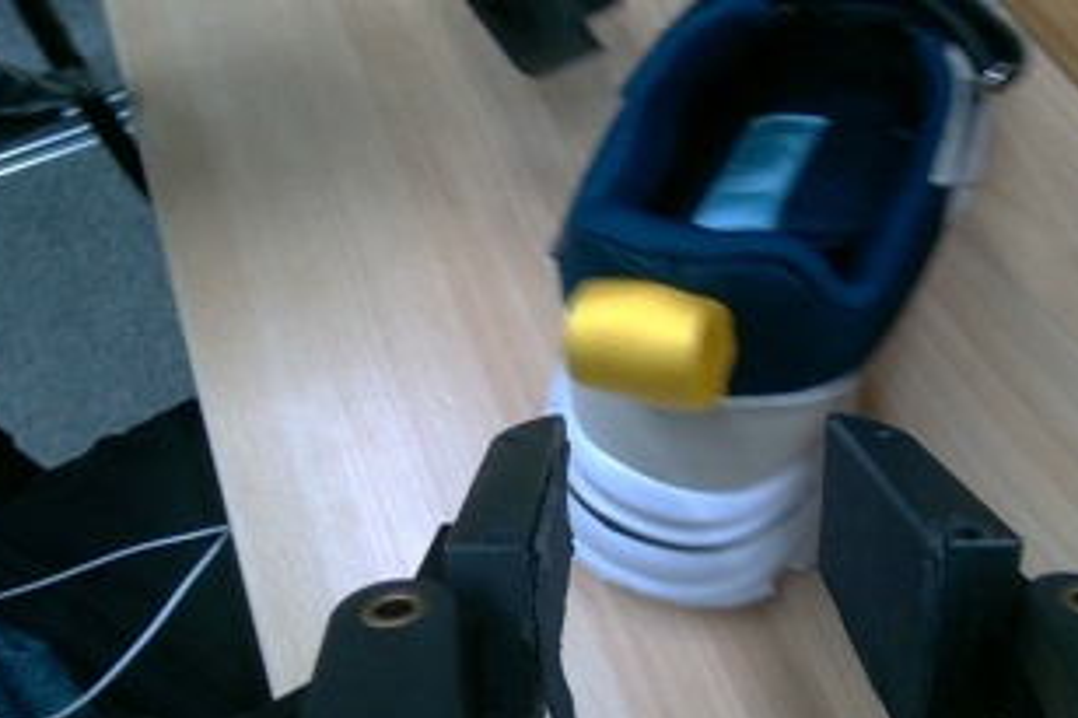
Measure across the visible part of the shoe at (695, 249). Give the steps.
Physical size ≈ 6.5 cm
Edge pixels: (574, 198), (883, 329)
Apparent size = √((883 − 574)² + (329 − 198)²) = 336 px
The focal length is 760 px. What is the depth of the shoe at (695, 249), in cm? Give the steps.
Distance from the camera = focal length × physical size ÷ apparent size = 760 × 6.5 ÷ 336 = 14.7 cm
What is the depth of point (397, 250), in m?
0.247
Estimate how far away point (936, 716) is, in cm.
7.4
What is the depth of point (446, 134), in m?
0.264
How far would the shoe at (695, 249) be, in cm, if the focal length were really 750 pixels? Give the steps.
Distance from the camera = focal length × physical size ÷ apparent size = 750 × 6.5 ÷ 336 = 14.5 cm
